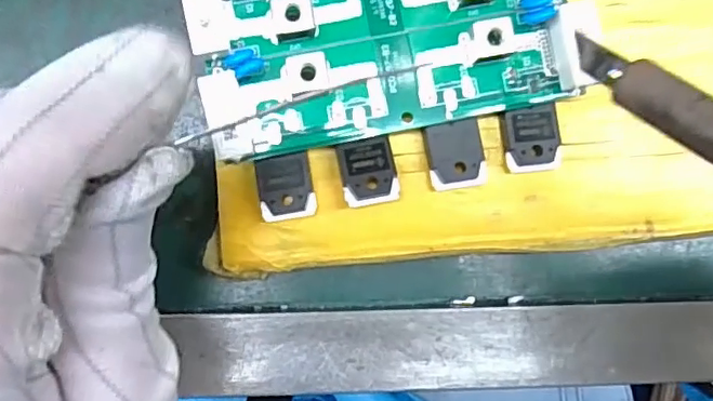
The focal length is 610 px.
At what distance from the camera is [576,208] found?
7.21 inches

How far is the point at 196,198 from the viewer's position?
0.613 ft

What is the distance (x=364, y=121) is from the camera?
0.554ft

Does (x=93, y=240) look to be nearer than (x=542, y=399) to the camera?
Yes

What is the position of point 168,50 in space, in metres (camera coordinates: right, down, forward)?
(-0.034, -0.028, 0.108)

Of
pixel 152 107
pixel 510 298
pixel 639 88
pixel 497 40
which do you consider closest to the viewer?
pixel 152 107

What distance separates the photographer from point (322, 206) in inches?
6.93

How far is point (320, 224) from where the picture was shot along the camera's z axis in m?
0.176

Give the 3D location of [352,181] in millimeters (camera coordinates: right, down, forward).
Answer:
(-1, -6, 168)

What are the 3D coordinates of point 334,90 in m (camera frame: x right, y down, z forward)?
(-0.006, -0.031, 0.167)

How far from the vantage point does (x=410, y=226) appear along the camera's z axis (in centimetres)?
17.9

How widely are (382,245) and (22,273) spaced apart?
10.6cm

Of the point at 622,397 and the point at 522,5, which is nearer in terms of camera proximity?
the point at 522,5

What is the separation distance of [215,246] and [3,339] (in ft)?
0.301

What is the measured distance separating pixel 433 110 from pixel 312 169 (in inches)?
1.50

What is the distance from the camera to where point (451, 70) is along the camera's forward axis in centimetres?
17.1

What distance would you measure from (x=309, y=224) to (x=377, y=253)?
0.021m

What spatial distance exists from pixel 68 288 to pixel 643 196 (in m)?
0.157

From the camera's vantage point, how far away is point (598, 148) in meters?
0.182

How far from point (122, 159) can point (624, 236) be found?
0.146m

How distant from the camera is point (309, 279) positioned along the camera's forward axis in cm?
20.2

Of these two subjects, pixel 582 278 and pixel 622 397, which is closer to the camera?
pixel 582 278

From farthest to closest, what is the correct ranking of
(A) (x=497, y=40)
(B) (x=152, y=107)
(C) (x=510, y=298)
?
(C) (x=510, y=298) → (A) (x=497, y=40) → (B) (x=152, y=107)
